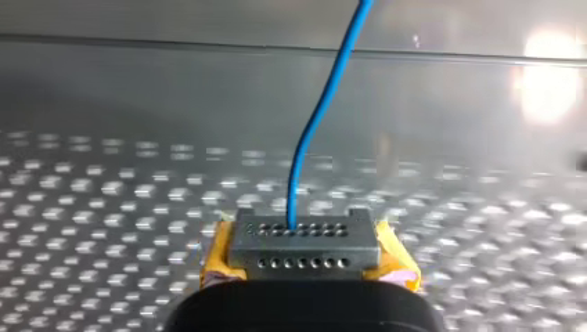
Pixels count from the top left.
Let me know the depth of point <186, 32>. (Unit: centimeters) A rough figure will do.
21 centimeters.

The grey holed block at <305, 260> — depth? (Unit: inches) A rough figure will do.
4 inches.

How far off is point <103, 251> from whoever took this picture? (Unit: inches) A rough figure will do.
10 inches.

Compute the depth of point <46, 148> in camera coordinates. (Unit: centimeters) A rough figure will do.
24 centimeters.

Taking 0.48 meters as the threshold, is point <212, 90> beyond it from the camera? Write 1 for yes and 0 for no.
0

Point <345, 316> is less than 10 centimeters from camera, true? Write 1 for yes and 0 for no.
1

